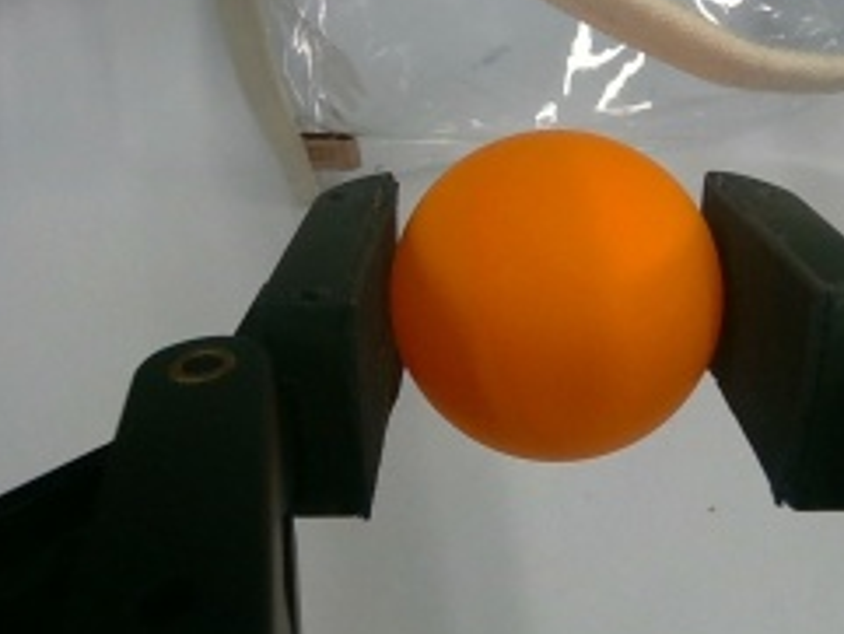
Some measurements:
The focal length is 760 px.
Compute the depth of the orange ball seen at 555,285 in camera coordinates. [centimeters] 8.4 centimeters.
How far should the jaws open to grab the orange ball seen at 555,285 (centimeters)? 3.9 centimeters.
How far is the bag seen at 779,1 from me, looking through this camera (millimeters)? 302 millimeters.
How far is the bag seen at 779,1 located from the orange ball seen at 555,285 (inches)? 10.4 inches.
